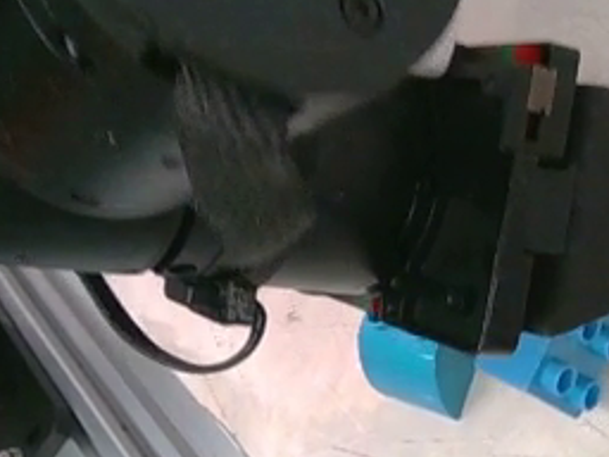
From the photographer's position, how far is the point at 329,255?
0.641 ft

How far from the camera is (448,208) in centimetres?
19.8

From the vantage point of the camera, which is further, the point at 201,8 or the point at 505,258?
the point at 505,258

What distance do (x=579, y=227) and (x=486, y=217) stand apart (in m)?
0.032

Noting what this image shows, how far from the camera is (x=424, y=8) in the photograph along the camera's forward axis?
113mm

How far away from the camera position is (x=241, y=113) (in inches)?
4.02

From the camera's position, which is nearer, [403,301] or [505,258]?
[505,258]

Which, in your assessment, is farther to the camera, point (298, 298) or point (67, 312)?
point (67, 312)

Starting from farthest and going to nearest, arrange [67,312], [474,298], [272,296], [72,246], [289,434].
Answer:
1. [67,312]
2. [272,296]
3. [289,434]
4. [474,298]
5. [72,246]

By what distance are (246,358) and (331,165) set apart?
0.646 feet

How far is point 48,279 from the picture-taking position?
473 millimetres

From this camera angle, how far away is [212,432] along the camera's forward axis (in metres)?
0.376

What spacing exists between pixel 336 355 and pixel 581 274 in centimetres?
15.4

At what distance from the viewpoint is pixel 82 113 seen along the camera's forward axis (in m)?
0.110

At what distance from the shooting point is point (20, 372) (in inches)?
17.58

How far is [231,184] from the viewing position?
114mm

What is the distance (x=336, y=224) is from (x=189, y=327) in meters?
0.225

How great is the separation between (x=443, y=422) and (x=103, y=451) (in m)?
0.166

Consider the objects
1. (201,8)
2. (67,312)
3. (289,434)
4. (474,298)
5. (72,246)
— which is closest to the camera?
(201,8)

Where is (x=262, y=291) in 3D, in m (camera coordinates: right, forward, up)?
(-0.018, 0.387, -0.026)

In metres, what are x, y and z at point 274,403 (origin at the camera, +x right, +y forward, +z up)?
(-0.012, 0.363, -0.068)

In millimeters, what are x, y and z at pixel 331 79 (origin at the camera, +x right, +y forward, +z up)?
(3, 103, 16)
